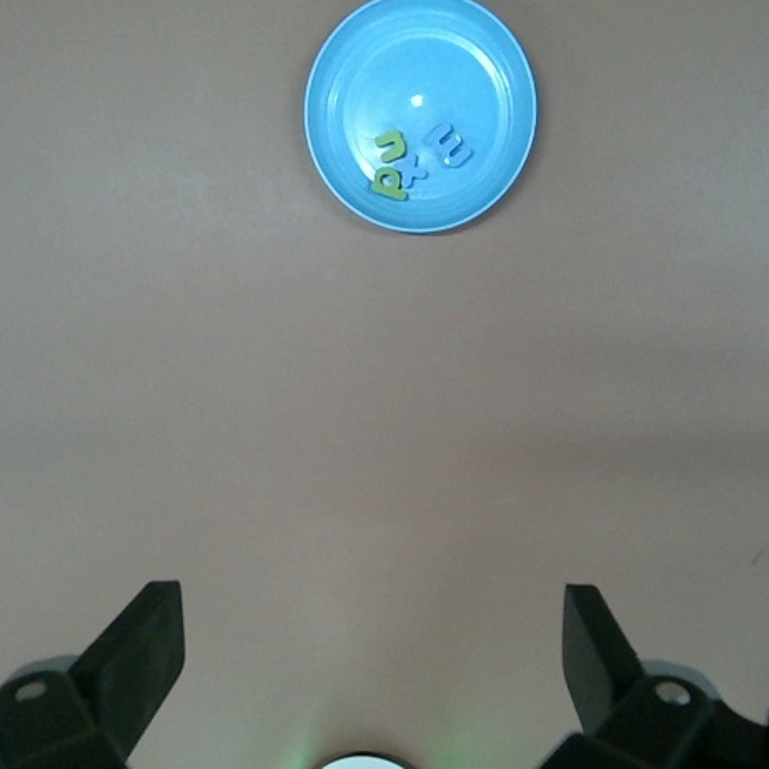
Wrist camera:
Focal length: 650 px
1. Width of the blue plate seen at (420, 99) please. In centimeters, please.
Around 19.8 centimeters
